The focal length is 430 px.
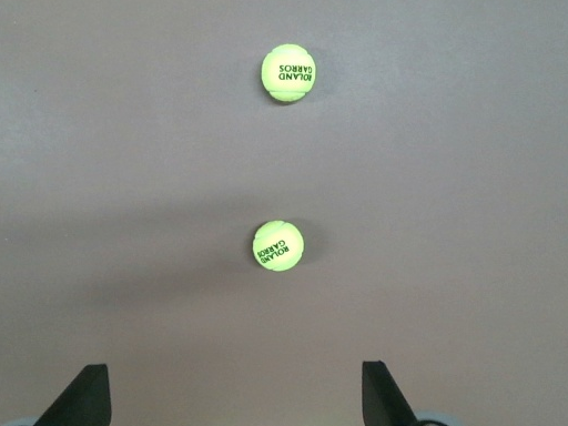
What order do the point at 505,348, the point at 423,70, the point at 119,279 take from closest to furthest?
the point at 423,70 → the point at 119,279 → the point at 505,348

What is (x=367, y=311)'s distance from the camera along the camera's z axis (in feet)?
2.094

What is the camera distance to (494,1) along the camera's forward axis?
1.849 feet

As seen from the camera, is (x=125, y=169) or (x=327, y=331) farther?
(x=327, y=331)

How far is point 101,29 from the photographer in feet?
1.813

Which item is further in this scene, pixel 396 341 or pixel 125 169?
pixel 396 341

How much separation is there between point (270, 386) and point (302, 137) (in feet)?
1.245

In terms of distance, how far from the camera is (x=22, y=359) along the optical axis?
0.636m

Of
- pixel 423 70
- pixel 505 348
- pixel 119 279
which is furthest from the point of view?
pixel 505 348

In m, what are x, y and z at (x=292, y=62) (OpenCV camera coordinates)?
(0.009, -0.179, 0.510)

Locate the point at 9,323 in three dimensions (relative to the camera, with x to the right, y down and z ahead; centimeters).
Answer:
(-41.5, 16.7, 62.4)

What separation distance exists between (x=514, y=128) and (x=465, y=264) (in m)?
0.200

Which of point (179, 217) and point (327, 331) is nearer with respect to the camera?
point (179, 217)

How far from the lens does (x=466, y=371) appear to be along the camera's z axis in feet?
2.172

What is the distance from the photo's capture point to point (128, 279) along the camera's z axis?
61.7 centimetres

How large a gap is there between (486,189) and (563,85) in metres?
0.166

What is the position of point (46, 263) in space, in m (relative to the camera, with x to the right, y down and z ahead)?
(-0.348, 0.074, 0.609)

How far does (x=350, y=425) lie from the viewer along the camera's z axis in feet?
2.210

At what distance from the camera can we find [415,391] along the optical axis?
2.183ft

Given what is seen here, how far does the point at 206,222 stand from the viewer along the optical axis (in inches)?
23.84

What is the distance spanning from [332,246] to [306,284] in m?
0.067

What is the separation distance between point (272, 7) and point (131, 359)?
544 millimetres

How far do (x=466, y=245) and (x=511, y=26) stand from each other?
298 millimetres
